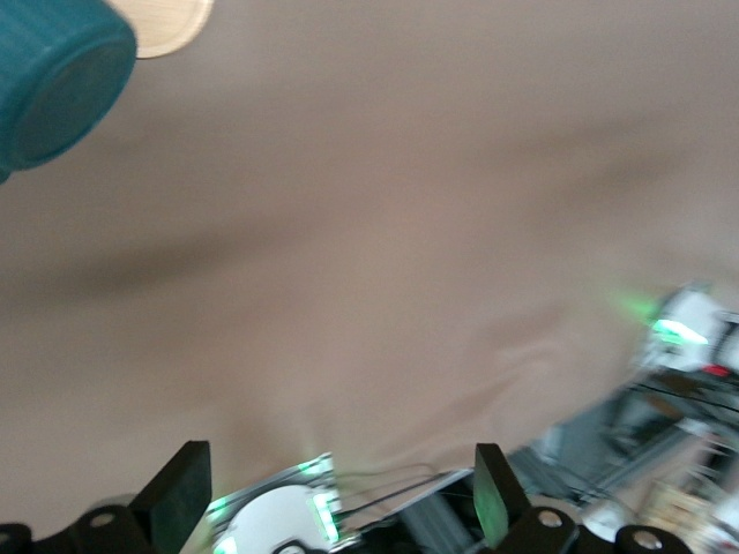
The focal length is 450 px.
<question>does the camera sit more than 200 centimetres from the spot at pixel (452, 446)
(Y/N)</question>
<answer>N</answer>
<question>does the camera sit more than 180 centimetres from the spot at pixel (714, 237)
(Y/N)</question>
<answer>N</answer>
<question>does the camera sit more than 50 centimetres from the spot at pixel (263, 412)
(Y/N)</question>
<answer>Y</answer>
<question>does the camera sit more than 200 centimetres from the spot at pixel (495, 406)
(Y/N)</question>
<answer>N</answer>
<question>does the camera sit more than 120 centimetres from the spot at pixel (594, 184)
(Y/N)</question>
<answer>N</answer>
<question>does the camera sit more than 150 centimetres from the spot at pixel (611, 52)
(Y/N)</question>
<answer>N</answer>
